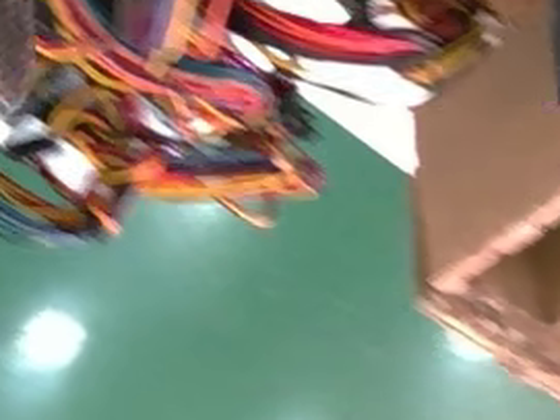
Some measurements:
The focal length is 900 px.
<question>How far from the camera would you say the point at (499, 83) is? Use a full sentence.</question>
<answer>The point at (499, 83) is at a depth of 47.6 cm.</answer>
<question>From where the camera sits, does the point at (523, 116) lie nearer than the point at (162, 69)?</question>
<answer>No.</answer>
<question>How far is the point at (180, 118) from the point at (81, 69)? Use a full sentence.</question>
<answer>In the real scene, the point at (180, 118) and the point at (81, 69) are separated by 4.8 cm, point to point.</answer>
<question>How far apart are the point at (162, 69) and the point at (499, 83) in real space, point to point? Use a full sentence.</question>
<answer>Measured point to point, the point at (162, 69) and the point at (499, 83) are 21.2 cm apart.</answer>
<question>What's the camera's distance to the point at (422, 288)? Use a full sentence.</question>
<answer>Looking through the camera, the point at (422, 288) is about 47.0 cm away.</answer>
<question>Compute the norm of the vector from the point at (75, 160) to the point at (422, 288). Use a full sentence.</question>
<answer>distance from the point at (75, 160) to the point at (422, 288) is roughly 18.6 cm</answer>
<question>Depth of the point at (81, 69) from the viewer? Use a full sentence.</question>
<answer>Relative to the camera, the point at (81, 69) sits at a depth of 40.2 cm.</answer>
